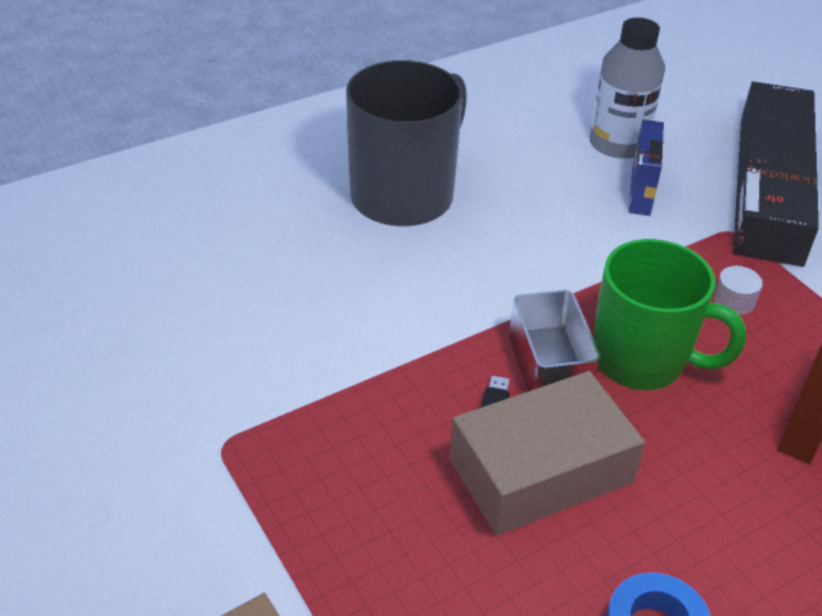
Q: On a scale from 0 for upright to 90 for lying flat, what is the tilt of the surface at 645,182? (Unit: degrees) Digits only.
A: 0
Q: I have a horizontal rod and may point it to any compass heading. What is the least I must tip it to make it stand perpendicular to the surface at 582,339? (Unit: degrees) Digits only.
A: 1
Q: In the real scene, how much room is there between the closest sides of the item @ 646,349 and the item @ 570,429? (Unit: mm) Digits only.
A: 34
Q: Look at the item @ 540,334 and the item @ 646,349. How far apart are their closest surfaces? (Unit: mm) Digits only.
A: 7
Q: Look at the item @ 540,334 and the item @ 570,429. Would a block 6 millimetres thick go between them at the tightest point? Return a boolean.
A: true
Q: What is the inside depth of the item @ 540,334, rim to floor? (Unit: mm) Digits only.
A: 34
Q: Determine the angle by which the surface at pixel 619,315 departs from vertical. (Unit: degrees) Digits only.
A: 1
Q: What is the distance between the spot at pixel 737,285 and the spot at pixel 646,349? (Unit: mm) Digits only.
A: 124
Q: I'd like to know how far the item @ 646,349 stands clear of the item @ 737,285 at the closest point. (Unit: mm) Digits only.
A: 52
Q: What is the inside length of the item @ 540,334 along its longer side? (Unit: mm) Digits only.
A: 66
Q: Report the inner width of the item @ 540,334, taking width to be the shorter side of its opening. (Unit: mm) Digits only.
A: 39
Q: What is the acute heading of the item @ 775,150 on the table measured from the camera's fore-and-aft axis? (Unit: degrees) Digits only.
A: 13
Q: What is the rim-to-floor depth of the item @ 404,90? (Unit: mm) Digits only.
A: 95
